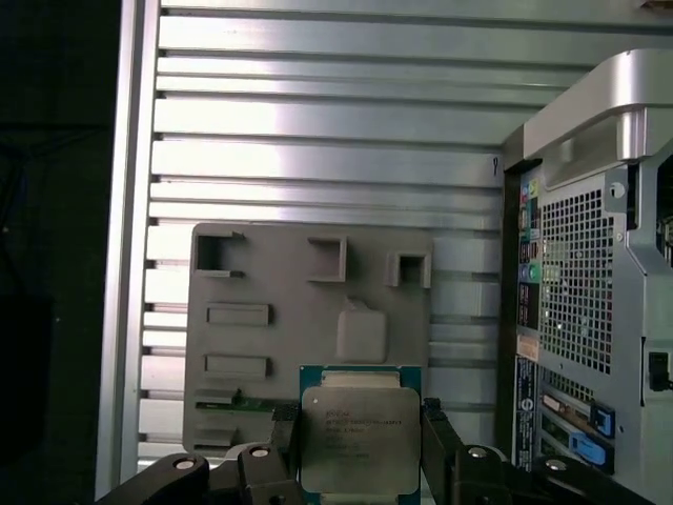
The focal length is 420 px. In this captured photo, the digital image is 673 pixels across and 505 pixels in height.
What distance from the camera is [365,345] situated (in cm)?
23.6

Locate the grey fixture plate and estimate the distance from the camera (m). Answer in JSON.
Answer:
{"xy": [304, 316], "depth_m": 0.376}

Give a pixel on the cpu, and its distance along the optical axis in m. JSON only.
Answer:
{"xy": [362, 442], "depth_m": 0.149}

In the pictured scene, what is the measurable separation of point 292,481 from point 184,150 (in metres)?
0.356

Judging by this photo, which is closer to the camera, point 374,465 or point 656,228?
point 374,465

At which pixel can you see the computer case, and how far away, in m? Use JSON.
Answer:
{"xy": [584, 283], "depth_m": 0.268}

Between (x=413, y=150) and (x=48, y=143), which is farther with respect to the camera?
(x=48, y=143)

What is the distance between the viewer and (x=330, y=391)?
0.491ft

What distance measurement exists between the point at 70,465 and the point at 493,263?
1.364 metres

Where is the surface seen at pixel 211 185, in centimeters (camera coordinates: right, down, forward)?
(-11.4, -6.6, 38.9)

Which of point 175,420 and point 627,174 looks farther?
point 175,420

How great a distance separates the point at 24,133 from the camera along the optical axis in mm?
1197

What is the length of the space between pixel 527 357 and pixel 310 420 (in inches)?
10.10

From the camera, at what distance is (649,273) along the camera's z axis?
213mm

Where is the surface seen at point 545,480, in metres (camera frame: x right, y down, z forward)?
(0.053, 0.056, 0.103)

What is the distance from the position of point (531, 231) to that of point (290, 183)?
0.214 meters

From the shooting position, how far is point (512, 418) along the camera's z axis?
36.5 centimetres

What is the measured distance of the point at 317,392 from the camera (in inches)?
5.90

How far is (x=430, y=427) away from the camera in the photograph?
0.440 ft

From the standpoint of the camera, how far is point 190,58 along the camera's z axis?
392 millimetres
